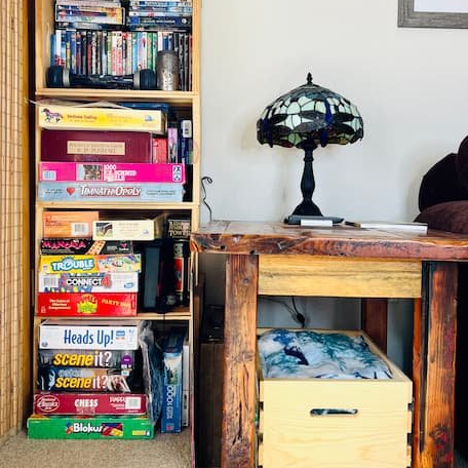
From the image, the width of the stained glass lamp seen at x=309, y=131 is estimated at 28 centimeters.
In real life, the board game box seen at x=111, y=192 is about 40 centimeters long.
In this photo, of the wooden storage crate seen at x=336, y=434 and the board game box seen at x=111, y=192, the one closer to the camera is the wooden storage crate.
